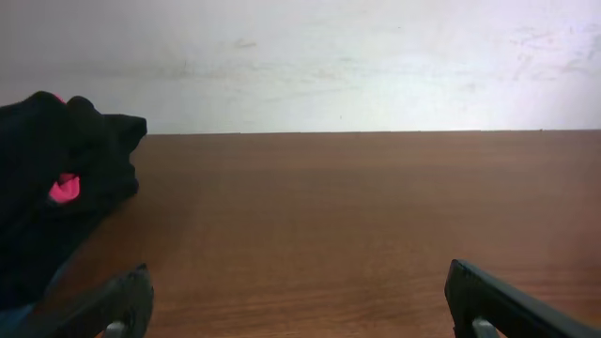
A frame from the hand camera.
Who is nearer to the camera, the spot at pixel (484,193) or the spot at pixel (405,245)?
The spot at pixel (405,245)

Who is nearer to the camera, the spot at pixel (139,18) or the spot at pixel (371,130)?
The spot at pixel (139,18)

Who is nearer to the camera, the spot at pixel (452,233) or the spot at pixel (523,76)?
The spot at pixel (452,233)

